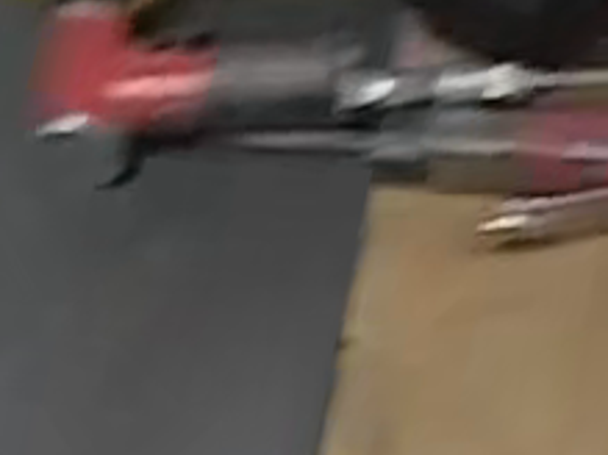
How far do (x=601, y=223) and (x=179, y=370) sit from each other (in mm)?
172

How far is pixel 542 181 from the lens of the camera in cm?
75.1

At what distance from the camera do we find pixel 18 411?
28.70 inches

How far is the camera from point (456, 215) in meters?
0.755

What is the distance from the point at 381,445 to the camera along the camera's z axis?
695 millimetres

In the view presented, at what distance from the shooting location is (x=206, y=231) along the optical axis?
2.498ft

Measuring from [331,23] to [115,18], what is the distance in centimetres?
9.3

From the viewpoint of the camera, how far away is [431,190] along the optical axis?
0.763m

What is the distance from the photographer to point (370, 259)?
2.446 ft

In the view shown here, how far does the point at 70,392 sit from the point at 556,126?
0.219m

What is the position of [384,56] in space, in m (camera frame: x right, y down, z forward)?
(0.033, -0.070, 0.798)

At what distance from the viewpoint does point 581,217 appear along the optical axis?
29.24 inches

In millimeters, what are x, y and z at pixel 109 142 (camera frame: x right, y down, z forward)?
(-80, -35, 790)

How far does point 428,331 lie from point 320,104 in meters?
0.121

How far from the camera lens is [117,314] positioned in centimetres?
73.7

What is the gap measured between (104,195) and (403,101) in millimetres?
128

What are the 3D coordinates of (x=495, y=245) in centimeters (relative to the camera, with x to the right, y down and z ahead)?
(7.3, 0.7, 74.2)

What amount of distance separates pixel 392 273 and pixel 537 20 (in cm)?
13.2
